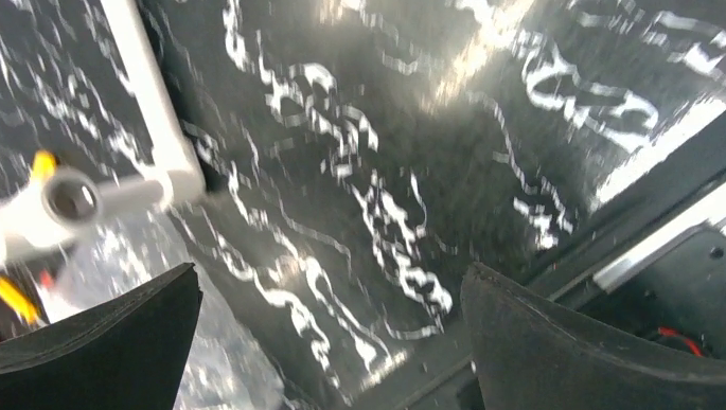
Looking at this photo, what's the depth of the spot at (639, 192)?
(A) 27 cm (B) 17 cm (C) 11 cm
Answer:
(A)
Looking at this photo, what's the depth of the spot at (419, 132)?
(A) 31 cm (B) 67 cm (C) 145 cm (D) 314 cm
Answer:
(A)
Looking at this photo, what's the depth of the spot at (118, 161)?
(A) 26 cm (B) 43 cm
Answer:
(B)
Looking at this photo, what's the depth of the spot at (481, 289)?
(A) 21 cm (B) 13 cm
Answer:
(B)
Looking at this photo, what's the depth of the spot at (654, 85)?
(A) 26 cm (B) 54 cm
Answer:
(A)
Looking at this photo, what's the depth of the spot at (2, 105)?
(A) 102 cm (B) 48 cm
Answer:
(B)
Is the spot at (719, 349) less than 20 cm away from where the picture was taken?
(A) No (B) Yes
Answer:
(A)
